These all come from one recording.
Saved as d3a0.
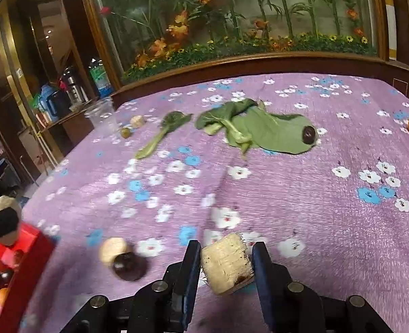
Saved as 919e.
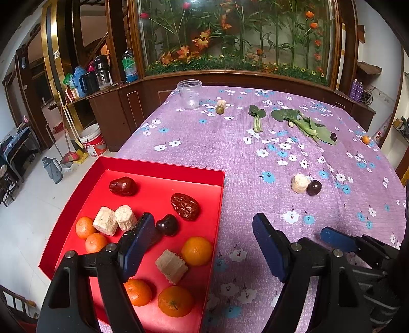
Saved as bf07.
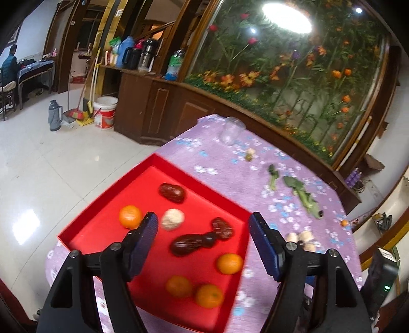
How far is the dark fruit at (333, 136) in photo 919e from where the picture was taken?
About 32.9 centimetres.
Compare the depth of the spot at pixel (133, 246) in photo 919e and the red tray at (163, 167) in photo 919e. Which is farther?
The red tray at (163, 167) in photo 919e.
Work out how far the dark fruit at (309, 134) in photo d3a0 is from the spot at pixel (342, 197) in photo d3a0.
About 10.3 centimetres.
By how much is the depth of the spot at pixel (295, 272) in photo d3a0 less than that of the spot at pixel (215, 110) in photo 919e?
30.6 centimetres.
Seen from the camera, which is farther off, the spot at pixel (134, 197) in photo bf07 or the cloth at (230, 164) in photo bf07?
The cloth at (230, 164) in photo bf07.
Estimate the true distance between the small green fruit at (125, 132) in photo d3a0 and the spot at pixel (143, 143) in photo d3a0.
About 7.8 centimetres.
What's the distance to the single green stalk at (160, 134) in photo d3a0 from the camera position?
About 36.3 centimetres.
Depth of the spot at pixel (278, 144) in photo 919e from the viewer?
About 31.9 centimetres.
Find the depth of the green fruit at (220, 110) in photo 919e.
About 42.4 centimetres.
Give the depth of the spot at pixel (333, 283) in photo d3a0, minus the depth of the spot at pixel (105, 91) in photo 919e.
-96.6 centimetres.
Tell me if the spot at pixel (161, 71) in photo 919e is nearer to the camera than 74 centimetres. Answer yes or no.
No.
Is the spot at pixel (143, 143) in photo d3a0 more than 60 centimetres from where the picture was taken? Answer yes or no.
No.
